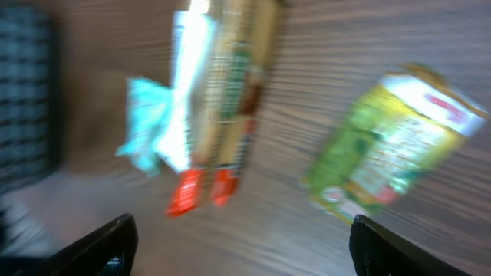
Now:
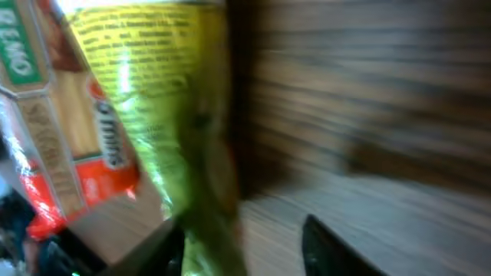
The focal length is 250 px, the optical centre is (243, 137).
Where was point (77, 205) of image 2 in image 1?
[205, 198]
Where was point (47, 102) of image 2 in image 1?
[227, 129]
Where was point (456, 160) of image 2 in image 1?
[441, 178]
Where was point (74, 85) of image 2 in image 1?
[240, 123]
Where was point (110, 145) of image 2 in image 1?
[240, 161]
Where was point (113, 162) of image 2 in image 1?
[234, 174]
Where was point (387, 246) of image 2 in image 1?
[411, 224]
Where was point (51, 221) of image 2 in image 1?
[186, 206]
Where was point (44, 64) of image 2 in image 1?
[236, 110]
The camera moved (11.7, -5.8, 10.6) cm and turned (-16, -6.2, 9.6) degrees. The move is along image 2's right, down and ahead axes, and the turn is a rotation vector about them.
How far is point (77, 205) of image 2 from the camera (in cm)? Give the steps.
In image 1: (205, 198)
Lens distortion: small
With the camera's turn undone = (205, 198) rotated by (16, 6.2, -9.6) degrees = (238, 130)
Disparity in x = 238 - 77 = 161 px
Pixels from centre = 238 - 243 = -5 px
Depth = (focal length · move right - pixels from centre · move ahead) / disparity = (250 · 11.7 - (-5) · 10.6) / 161 = (2925 - (-53)) / 161 = 2978 / 161 = 18.5 cm
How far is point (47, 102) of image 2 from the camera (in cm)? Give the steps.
In image 1: (227, 129)
Lens distortion: small
With the camera's turn undone = (227, 129) rotated by (16, 6.2, -9.6) degrees = (247, 58)
Disparity in x = 247 - 47 = 200 px
Pixels from centre = 247 - 243 = 4 px
Depth = (focal length · move right - pixels from centre · move ahead) / disparity = (250 · 11.7 - 4 · 10.6) / 200 = (2925 - 42.4) / 200 = 2882.6 / 200 = 14.4 cm
